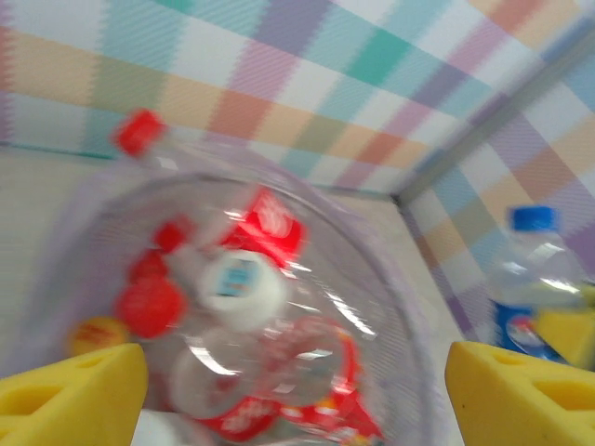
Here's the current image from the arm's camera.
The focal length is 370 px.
**teleop check: sideways distance from claw to the white cap at column 244, row 290?**
Looks like 0.02 meters to the left.

**If the gripper were to line up with the bottle at column 535, row 274, would it shift left or right?**
It's right for the bottle at column 535, row 274.

**The bottle at column 535, row 274 — depth?**
0.26 meters.

**remaining TCP advance to the white cap at column 244, row 290?**
0.05 meters or so.

